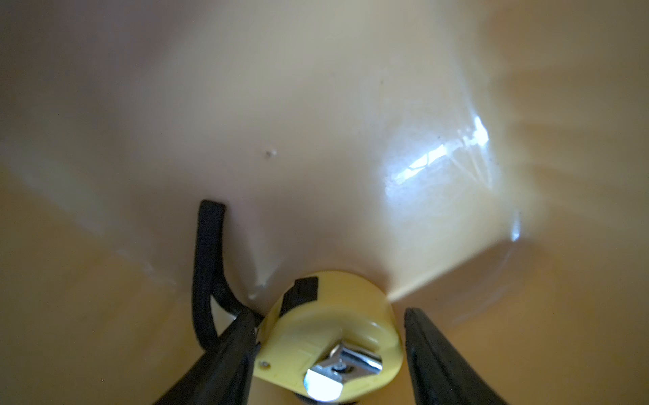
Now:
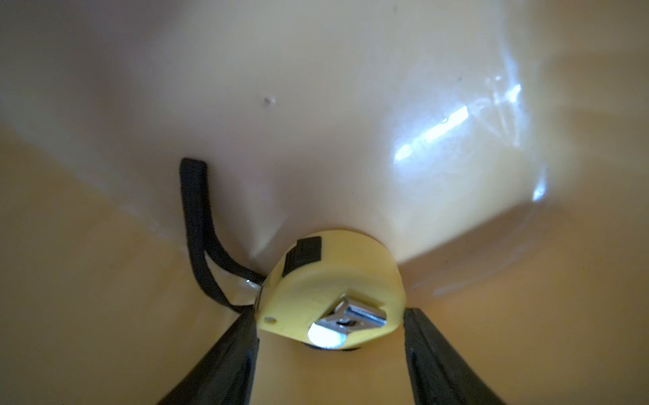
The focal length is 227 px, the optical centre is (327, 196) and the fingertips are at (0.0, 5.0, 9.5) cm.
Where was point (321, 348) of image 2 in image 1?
[316, 401]
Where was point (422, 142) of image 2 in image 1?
[409, 189]
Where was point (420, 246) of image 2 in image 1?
[411, 283]
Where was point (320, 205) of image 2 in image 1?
[316, 247]
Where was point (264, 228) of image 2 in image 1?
[263, 268]
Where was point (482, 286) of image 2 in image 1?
[474, 322]
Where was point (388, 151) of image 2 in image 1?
[378, 198]
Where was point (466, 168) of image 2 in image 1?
[449, 212]
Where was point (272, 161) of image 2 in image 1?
[272, 206]
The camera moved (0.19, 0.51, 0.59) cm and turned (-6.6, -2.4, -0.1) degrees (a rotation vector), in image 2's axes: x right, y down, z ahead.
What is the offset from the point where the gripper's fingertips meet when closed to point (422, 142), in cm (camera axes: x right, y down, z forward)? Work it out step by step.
In image 1: (409, 189)
Lens distortion: small, but non-square pixels can throw off triangulation
Depth ~ 7.7 cm
Right of the camera = (x - centre x) * depth / focal length = (422 - 327) * 7.7 / 227 = 3.2 cm
Down from the camera = (y - centre y) * depth / focal length = (142 - 196) * 7.7 / 227 = -1.8 cm
Offset = (right, down, depth) - fingertips = (3.2, -1.8, 7.7) - (0.0, 5.0, 9.5) = (3.2, -6.8, -1.8) cm
Between the fingers? no
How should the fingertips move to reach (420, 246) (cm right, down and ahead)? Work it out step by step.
In image 1: (411, 283)
Lens distortion: small, but non-square pixels can throw off triangulation
Depth ~ 10.1 cm
Right of the camera = (x - centre x) * depth / focal length = (420 - 327) * 10.1 / 227 = 4.1 cm
Down from the camera = (y - centre y) * depth / focal length = (246 - 196) * 10.1 / 227 = 2.2 cm
Offset = (right, down, depth) - fingertips = (4.1, 2.2, 10.1) - (0.0, 5.0, 9.5) = (4.1, -2.8, 0.6) cm
Between the fingers? no
